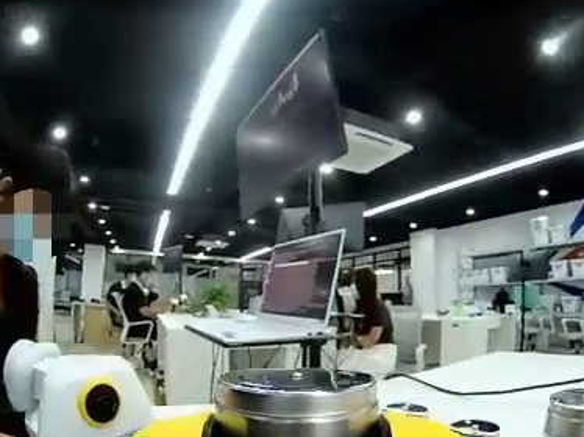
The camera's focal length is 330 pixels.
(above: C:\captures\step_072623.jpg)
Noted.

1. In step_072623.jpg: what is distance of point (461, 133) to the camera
Point (461, 133) sits about 3.38 meters away.
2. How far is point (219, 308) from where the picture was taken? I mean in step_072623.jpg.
Close to 2.98 meters.
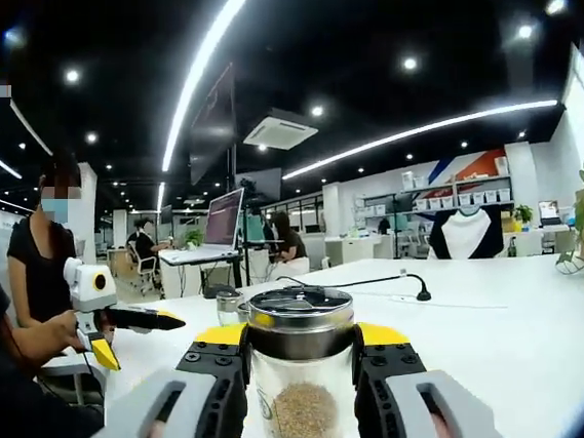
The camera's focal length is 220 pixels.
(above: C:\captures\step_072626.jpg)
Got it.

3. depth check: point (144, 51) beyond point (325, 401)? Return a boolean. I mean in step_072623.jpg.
True
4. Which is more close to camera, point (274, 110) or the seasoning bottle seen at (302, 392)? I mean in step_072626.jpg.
the seasoning bottle seen at (302, 392)
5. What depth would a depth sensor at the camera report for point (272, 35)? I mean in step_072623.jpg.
2.32 meters, roughly.
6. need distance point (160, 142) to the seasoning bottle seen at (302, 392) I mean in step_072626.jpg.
Roughly 4.52 meters in a straight line.
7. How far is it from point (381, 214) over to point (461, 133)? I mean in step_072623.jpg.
The distance is about 2.33 meters.
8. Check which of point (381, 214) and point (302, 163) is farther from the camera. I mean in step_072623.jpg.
Point (381, 214), it's more distant.
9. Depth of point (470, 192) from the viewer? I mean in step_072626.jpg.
Looks like 3.39 meters.
